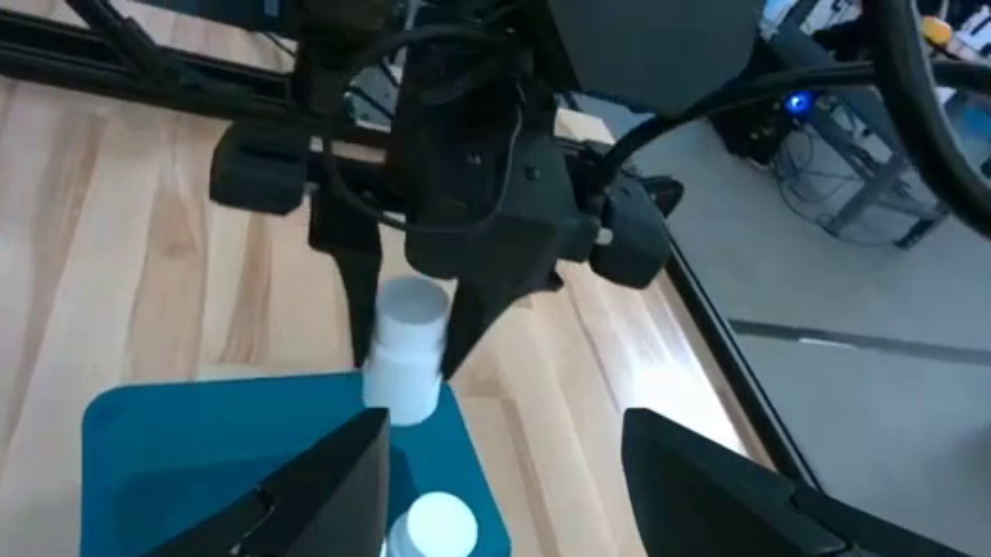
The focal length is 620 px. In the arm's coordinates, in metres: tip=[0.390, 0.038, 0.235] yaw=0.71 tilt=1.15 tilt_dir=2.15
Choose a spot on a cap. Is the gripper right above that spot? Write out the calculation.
Cap: at (412, 308)
Where the gripper would land: below the picture
Gap right in the picture ≈ -0.005 m
Gap up in the picture ≈ 0.141 m
Picture right, in the arm's axes = (cos(yaw), sin(yaw)) = (cos(0.71), sin(0.71)) = (0.758, 0.652)
Picture up, in the arm's axes = (-sin(yaw), cos(yaw)) = (-0.652, 0.758)
Move = gap right * picture right + gap up * picture up = -0.005 * (0.758, 0.652) + 0.141 * (-0.652, 0.758) = (-0.096, 0.104) m
Target = tip + move = (0.390, 0.038) + (-0.096, 0.104) = (0.294, 0.142) m
Distance to move = sqrt((-0.096)^2 + 0.104^2) = 0.142 m
Lined up (within 0.02 m)? 0.142 >= 0.02, so no
